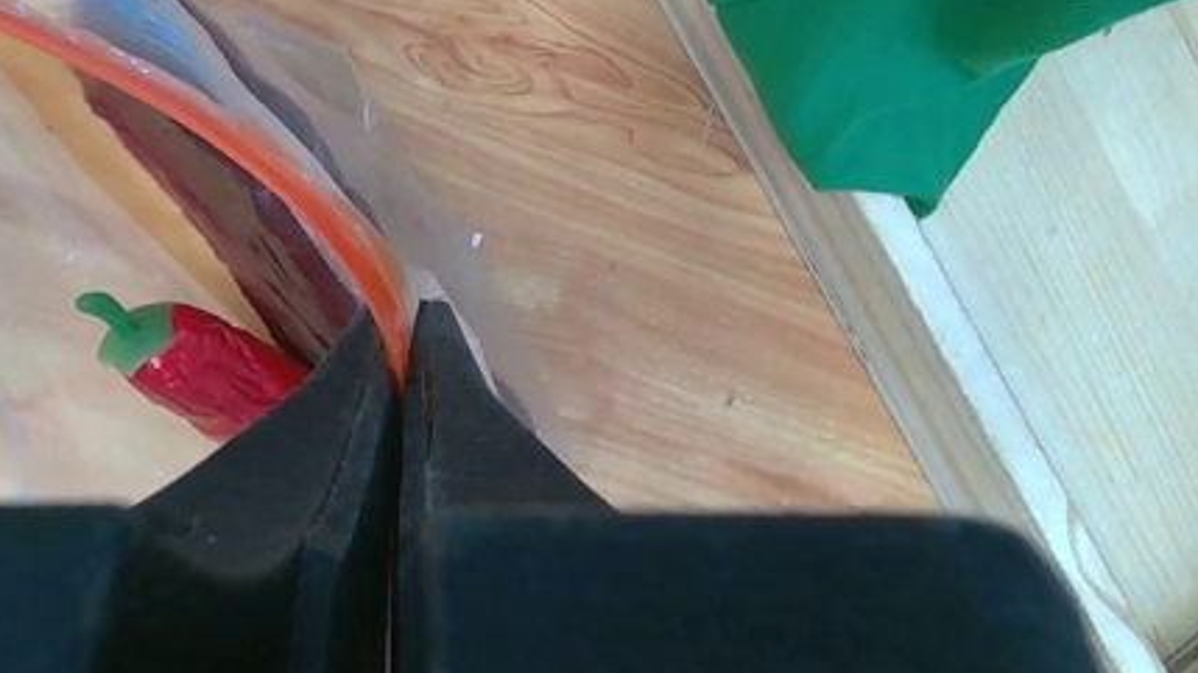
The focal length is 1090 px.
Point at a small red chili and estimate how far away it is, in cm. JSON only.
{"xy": [199, 356], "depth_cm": 34.2}
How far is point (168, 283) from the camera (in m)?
0.354
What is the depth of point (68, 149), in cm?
34.6
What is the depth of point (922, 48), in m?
0.271
